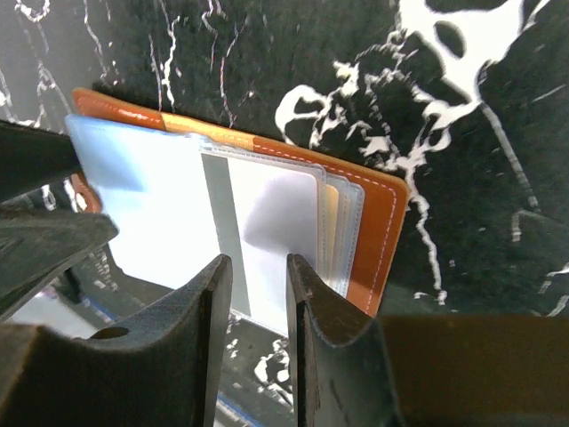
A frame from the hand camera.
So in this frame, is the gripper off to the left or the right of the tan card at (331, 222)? Left.
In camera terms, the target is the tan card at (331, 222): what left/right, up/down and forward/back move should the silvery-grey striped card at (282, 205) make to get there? Right 1.8 centimetres / down 0.7 centimetres / back 0.4 centimetres.
